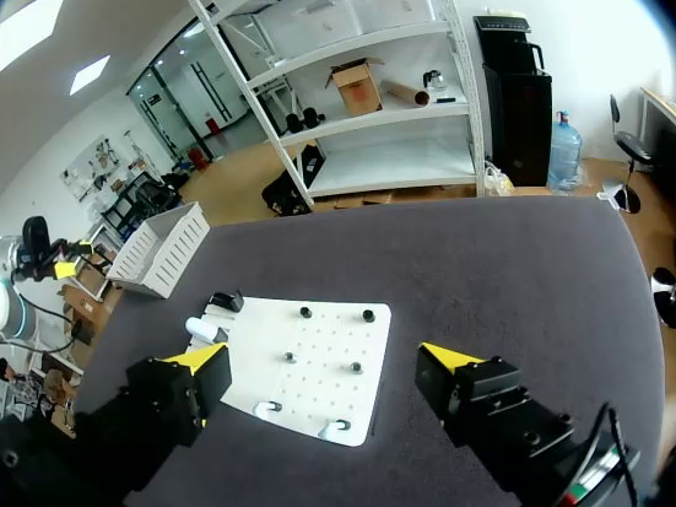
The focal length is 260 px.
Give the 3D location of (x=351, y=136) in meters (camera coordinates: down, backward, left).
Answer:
(-0.874, -1.808, -0.105)

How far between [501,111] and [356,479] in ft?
4.940

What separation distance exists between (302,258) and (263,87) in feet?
11.323

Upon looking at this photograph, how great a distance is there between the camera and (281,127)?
11.039 feet

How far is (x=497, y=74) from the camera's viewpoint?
2.819ft

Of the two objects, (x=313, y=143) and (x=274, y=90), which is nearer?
(x=313, y=143)

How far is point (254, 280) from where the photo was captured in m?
0.408

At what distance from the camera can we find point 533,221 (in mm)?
286

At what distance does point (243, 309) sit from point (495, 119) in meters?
1.583

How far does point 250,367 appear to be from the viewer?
0.954ft

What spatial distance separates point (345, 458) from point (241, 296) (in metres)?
0.254

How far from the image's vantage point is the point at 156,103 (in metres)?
2.981

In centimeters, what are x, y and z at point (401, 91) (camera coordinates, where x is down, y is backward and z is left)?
(-86.8, -116.6, -34.6)

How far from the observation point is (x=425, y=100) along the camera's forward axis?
105.5 centimetres

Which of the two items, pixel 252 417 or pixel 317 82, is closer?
pixel 252 417

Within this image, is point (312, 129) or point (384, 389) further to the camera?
point (312, 129)

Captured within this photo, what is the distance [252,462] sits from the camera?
0.686 feet

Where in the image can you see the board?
(323, 370)
